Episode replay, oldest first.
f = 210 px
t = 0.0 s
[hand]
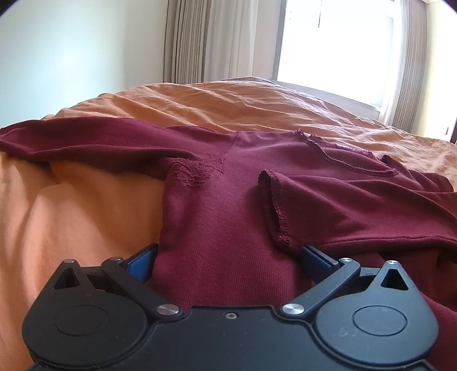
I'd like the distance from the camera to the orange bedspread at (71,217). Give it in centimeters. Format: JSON {"answer_cm": 13.9}
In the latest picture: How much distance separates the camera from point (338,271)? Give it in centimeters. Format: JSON {"answer_cm": 8.3}
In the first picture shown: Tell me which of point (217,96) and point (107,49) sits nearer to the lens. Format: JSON {"answer": "point (217,96)"}
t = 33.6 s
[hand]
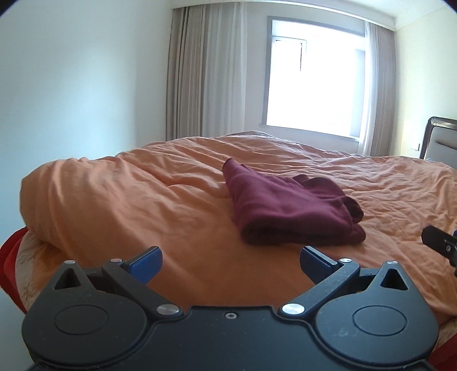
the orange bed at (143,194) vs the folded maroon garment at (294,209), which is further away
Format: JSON {"answer": "orange bed"}
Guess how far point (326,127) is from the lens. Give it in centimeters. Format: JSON {"answer_cm": 292.6}
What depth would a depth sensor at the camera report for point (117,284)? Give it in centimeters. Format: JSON {"answer_cm": 7.2}
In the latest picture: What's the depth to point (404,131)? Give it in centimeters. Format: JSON {"answer_cm": 202.0}
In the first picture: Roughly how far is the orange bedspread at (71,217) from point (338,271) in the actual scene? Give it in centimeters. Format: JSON {"answer_cm": 18.7}
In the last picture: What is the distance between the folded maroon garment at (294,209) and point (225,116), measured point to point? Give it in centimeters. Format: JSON {"answer_cm": 275.2}
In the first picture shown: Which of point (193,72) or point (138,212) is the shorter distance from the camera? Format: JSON {"answer": "point (138,212)"}
